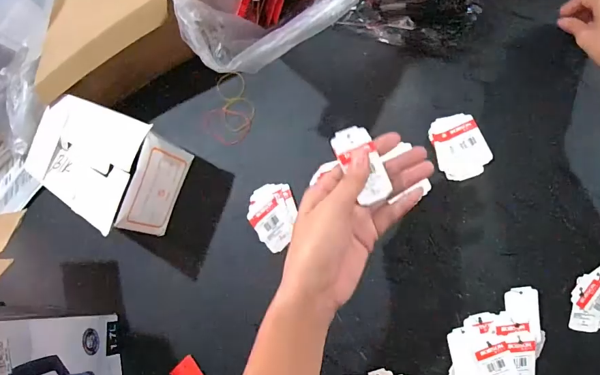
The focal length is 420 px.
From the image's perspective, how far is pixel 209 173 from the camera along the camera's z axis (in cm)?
48.8

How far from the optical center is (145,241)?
0.489 m

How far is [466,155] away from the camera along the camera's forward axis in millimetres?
391

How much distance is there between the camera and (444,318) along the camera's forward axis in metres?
0.367

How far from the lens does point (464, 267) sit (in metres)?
0.369

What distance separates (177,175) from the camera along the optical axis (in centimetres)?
48.1

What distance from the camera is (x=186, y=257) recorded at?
465 mm

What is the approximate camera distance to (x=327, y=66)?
1.517 ft

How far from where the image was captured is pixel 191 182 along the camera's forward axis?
1.605ft
